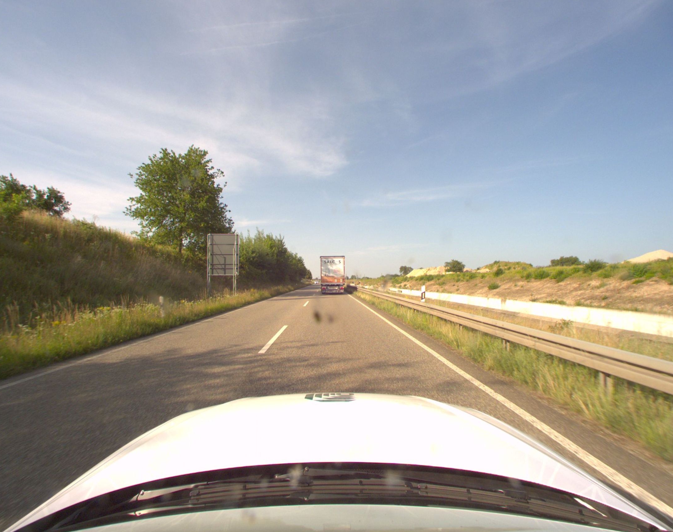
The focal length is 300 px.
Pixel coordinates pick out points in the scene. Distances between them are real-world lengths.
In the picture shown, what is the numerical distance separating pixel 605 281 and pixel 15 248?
231ft

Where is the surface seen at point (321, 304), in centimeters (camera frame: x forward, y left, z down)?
(1959, 107, 248)

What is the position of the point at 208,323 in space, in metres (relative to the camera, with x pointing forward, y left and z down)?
(11.31, 4.95, 2.18)

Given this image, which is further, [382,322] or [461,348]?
[382,322]

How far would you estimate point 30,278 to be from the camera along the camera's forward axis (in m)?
10.2

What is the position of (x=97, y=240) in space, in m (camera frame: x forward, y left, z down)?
(16.42, 13.46, -1.42)

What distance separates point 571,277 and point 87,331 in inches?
2954

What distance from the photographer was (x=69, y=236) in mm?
15209

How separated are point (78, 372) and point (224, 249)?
18.7m

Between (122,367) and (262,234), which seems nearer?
(122,367)

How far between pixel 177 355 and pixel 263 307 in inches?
446

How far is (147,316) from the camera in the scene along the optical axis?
9.39 m

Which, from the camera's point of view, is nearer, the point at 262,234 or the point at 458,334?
the point at 458,334

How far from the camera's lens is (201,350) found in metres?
6.62

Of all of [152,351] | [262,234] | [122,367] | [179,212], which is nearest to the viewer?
[122,367]

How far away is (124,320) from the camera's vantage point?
8724mm

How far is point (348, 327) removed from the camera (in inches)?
386

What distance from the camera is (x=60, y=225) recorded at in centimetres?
1525

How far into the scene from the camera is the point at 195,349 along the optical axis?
266 inches

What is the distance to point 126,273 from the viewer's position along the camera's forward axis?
50.3ft

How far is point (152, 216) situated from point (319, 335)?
2241cm

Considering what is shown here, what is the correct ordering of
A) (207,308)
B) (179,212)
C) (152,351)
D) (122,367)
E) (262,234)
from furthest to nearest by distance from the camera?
1. (262,234)
2. (179,212)
3. (207,308)
4. (152,351)
5. (122,367)

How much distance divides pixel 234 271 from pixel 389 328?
1609cm
